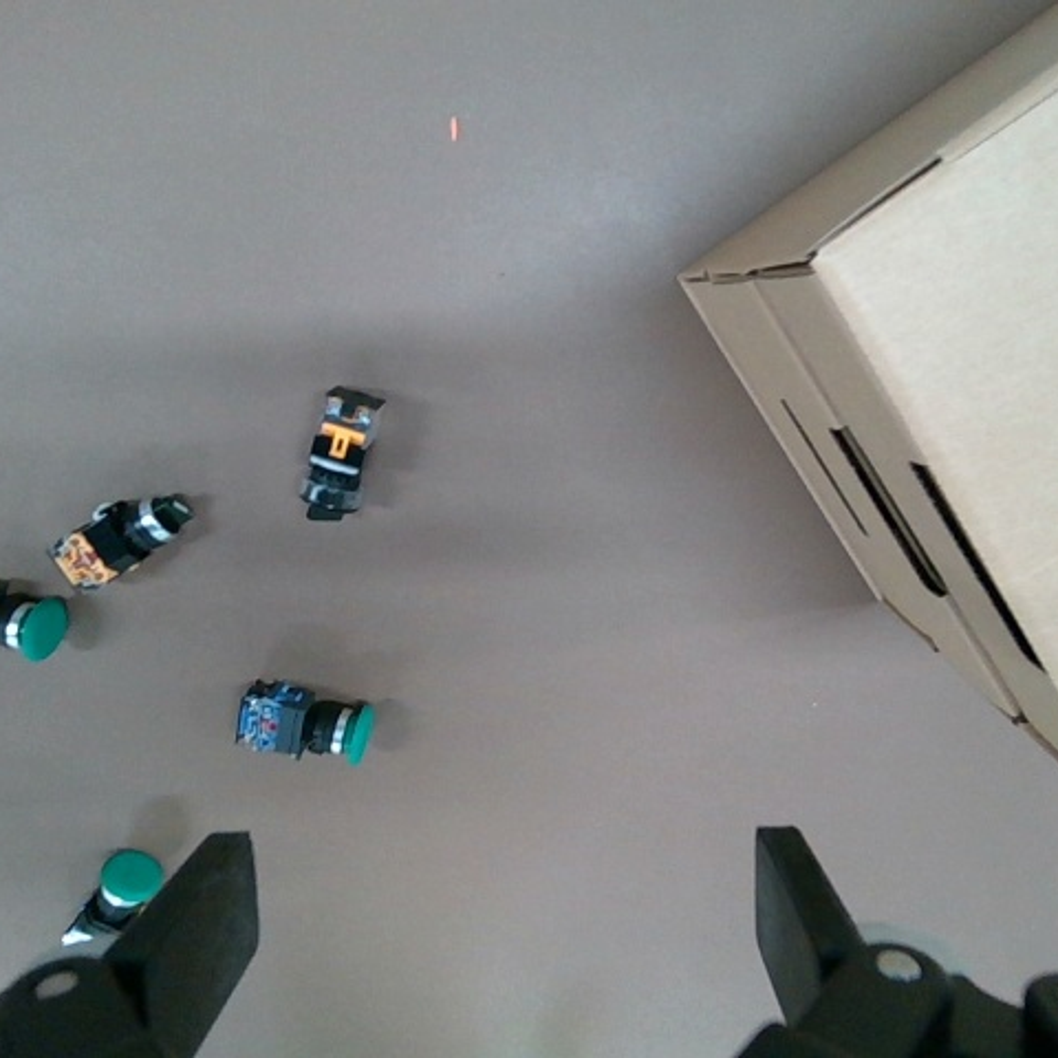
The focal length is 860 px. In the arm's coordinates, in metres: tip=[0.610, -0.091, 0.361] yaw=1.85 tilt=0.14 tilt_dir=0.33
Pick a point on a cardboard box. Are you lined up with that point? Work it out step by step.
Cardboard box: pixel (1043, 397)
Going straight down, the gripper lands at: (534, 478)
Offset right in the picture ≈ 0.158 m
Offset up in the picture ≈ 0.073 m
Picture right, in the arm's axes = (cos(yaw), sin(yaw)) = (cos(1.85), sin(1.85)) = (-0.276, 0.961)
Picture up, in the arm's axes = (-sin(yaw), cos(yaw)) = (-0.961, -0.276)
Move = offset right × picture right + offset up × picture up = 0.158 × (-0.276, 0.961) + 0.073 × (-0.961, -0.276) = (-0.114, 0.132) m
Target = tip + move = (0.610, -0.091) + (-0.114, 0.132) = (0.496, 0.041) m
Length of the move = √((-0.114)² + 0.132²) = 0.174 m
Lined up (within 0.02 m)? 0.174 ≥ 0.02, so no
